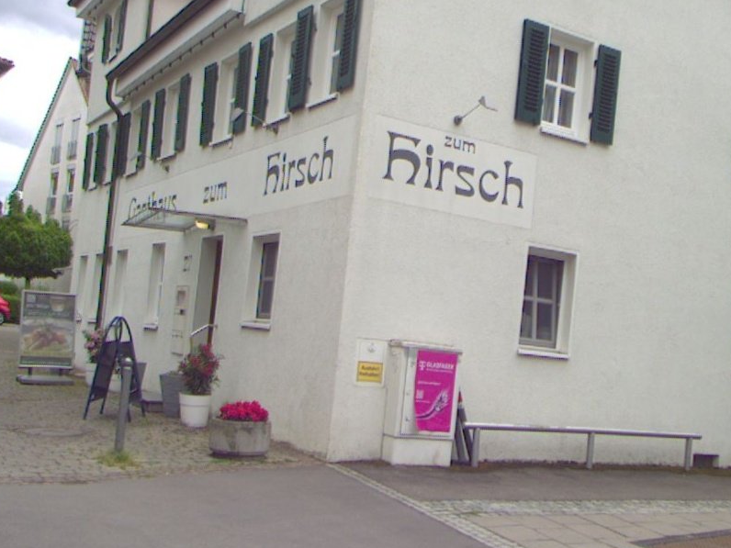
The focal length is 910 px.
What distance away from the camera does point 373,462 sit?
9417 millimetres

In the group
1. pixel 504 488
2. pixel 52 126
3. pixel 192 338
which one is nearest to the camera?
pixel 504 488

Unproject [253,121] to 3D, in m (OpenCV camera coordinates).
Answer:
(-1.48, -1.94, 12.29)

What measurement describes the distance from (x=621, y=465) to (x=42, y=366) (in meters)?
9.70

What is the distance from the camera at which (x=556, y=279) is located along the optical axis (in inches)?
434

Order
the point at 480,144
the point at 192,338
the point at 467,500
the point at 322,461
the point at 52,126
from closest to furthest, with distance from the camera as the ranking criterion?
1. the point at 467,500
2. the point at 322,461
3. the point at 480,144
4. the point at 192,338
5. the point at 52,126

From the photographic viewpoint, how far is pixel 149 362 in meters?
15.1

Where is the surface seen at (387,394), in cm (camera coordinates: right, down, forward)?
(24, 124, 958)

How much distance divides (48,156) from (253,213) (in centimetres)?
4808

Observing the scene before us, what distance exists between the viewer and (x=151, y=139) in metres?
16.3

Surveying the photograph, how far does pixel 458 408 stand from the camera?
9684 millimetres

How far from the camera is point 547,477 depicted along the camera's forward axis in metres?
9.72

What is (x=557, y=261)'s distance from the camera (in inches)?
431

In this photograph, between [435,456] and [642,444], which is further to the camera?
[642,444]

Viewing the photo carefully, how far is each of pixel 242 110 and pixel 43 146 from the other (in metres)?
48.5

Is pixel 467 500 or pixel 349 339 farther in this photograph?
pixel 349 339

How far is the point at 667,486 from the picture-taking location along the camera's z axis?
10.0 meters

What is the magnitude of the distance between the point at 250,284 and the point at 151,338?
400cm

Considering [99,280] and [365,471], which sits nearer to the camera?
[365,471]

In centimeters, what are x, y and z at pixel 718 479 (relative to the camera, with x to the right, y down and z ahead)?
(445, 248, 1107)

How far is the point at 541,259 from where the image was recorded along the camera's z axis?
10.9 m

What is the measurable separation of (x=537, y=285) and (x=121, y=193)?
986cm

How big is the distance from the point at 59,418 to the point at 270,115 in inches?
178
